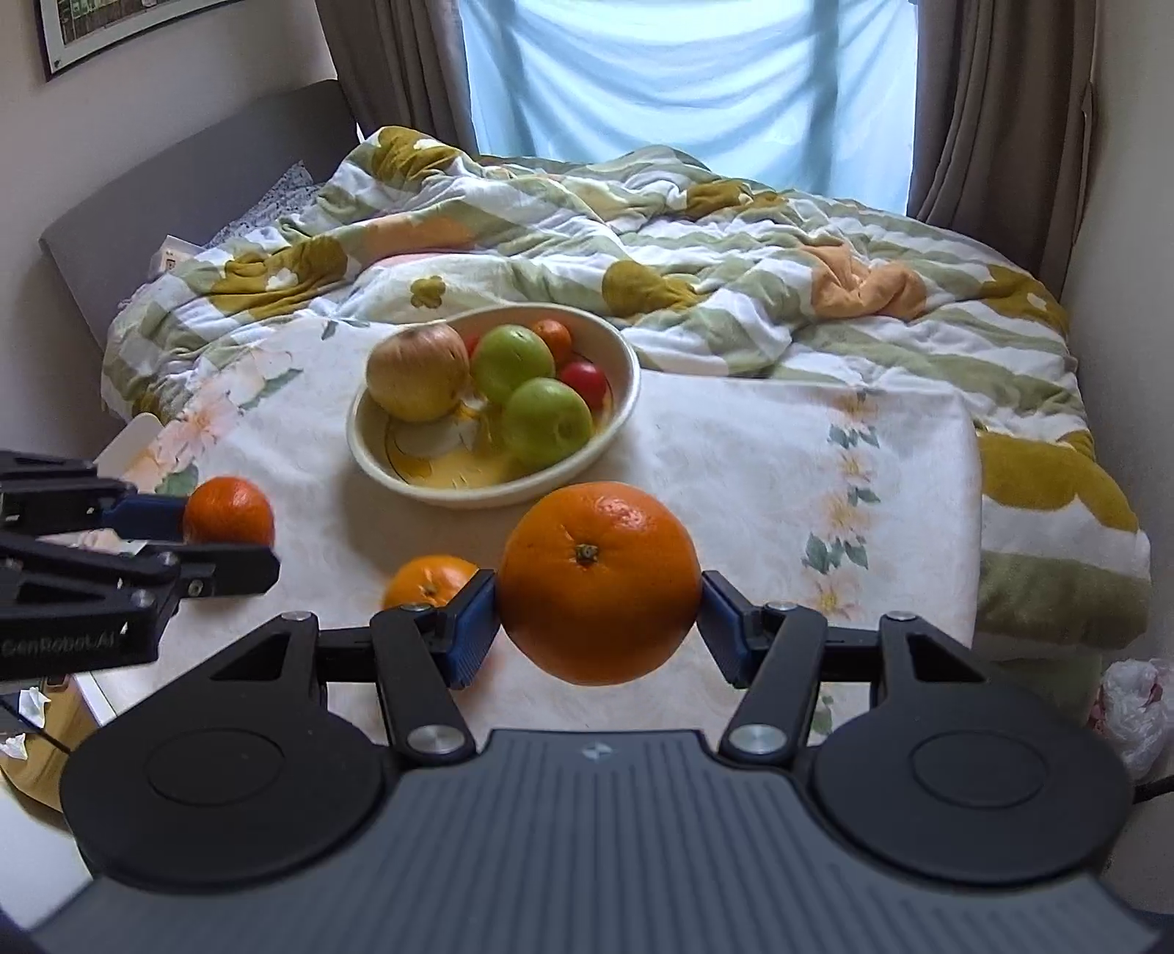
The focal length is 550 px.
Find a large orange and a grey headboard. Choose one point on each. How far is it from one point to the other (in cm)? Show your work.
Large orange: pixel (601, 574), depth ≈ 11.9 cm
Grey headboard: pixel (210, 177), depth ≈ 104.3 cm
Difference in the image plane ≈ 126.1 cm
Depth difference = 104.3 - 11.9 = 92.4 cm
Straight-line distance = √(difference in the image plane² + depth difference²) = √(126.1² + 92.4²) = 156.3 cm
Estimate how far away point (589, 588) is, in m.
0.12
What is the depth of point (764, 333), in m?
0.67
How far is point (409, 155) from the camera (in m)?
1.04
